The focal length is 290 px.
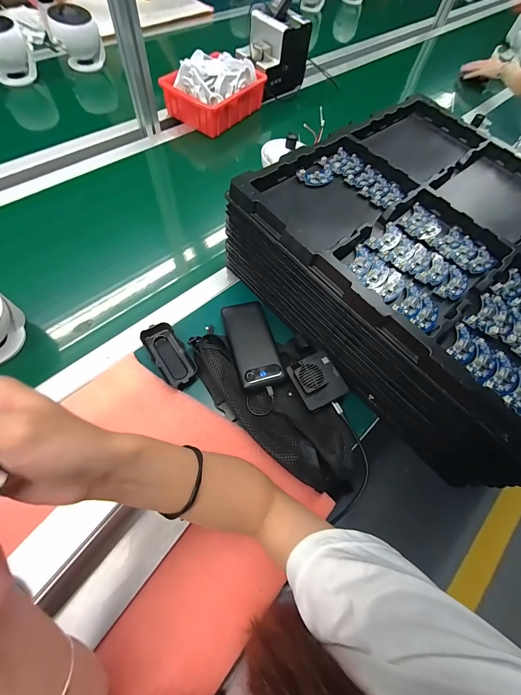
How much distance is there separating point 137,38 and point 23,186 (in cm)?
39.3

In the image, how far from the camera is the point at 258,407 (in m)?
0.441

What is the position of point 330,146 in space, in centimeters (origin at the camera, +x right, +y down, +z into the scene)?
(11.8, -34.2, 48.8)

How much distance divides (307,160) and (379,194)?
12.9 cm

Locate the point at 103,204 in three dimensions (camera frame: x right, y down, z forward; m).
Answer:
(-0.433, -0.394, 0.791)

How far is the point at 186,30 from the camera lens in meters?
1.110

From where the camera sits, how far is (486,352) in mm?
353

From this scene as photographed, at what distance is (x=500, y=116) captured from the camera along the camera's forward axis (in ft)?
3.539

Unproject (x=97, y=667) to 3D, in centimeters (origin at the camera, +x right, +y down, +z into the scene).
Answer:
(-14.3, 28.0, 25.2)

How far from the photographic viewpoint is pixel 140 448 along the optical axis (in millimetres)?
216

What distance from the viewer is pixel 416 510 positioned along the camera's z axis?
105.9 centimetres

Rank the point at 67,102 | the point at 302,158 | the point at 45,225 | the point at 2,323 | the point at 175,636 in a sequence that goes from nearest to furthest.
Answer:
the point at 175,636 → the point at 2,323 → the point at 302,158 → the point at 45,225 → the point at 67,102

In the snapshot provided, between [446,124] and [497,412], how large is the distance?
59.8 cm

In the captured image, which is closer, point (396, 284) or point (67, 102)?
point (396, 284)

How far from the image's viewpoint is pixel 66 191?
0.697m

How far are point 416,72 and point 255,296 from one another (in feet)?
5.841

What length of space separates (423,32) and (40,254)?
5.971ft

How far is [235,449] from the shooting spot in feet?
1.349

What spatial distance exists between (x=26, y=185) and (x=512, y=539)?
6.053ft

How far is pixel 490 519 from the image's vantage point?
110.6cm

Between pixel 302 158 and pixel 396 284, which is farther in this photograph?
pixel 302 158

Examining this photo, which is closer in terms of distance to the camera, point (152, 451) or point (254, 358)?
point (152, 451)

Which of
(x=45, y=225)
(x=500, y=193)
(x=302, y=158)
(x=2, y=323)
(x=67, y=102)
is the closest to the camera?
(x=2, y=323)
